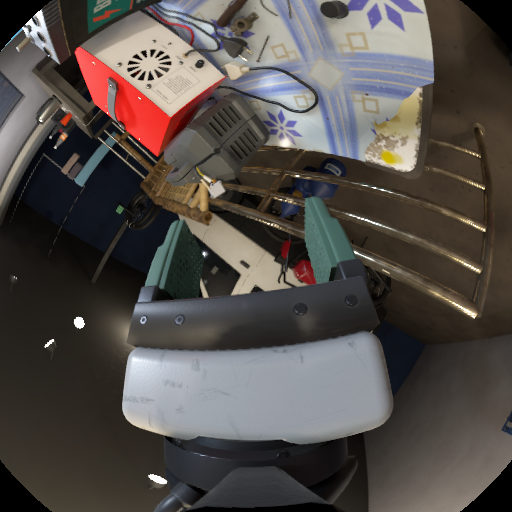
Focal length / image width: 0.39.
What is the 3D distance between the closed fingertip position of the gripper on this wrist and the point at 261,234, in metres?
2.300

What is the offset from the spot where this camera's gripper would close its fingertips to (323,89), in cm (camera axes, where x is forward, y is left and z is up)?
(6.5, -10.0, 21.6)

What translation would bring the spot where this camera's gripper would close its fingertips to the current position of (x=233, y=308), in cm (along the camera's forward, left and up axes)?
(-6.4, 0.3, -3.6)

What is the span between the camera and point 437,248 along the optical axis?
12.44 inches

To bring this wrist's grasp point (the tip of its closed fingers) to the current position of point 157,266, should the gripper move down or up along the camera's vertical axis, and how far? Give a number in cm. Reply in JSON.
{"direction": "down", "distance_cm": 2.3}

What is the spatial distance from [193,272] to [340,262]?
0.293ft

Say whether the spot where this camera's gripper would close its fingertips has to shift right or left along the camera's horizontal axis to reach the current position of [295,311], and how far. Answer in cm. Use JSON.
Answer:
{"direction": "right", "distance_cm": 1.8}

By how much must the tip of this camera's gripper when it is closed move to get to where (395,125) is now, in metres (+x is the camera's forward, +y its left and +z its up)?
(0.044, -0.189, 0.155)

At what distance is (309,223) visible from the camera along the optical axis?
0.112m

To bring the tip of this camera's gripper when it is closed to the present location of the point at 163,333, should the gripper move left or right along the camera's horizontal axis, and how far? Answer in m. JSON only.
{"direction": "left", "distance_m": 0.029}

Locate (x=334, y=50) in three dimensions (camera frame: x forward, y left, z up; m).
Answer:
(0.128, -0.093, 0.244)

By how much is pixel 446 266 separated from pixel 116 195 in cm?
547.0

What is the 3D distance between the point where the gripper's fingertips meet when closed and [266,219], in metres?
0.518

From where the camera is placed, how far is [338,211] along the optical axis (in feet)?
1.668

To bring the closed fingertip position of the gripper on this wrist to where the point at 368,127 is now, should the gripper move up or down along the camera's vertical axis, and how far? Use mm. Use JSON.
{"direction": "up", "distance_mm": 166}

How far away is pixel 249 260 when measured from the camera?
240.6cm

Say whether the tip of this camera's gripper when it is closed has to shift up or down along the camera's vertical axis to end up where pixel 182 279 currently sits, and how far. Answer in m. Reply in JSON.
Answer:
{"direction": "down", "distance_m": 0.031}

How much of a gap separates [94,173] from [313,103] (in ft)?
15.145

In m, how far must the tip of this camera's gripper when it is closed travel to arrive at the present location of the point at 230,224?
2.317

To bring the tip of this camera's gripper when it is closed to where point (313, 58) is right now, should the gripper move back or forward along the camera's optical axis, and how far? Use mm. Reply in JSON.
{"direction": "forward", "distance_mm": 24}
